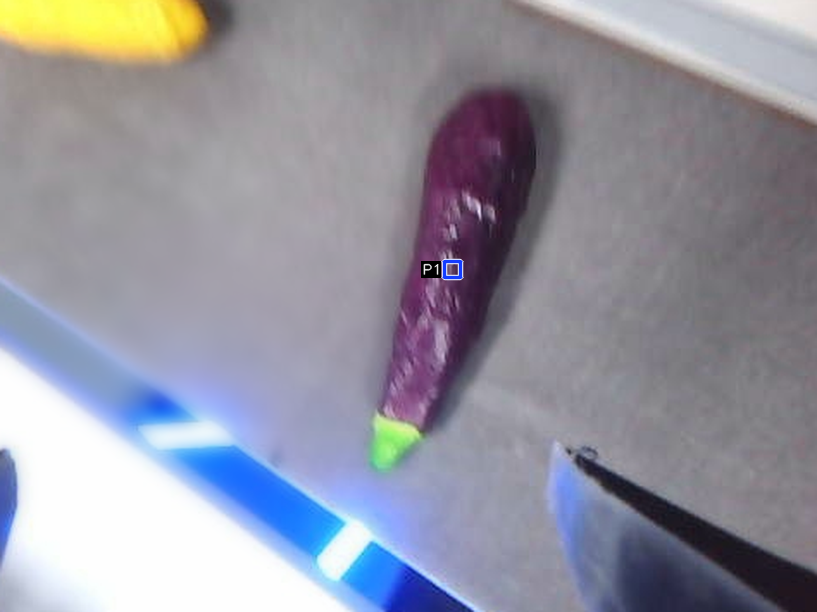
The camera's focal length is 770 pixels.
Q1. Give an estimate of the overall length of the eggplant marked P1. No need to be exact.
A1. 15 centimeters.

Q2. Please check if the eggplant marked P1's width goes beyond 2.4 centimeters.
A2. Yes.

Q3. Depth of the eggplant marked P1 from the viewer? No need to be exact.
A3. 31 centimeters.

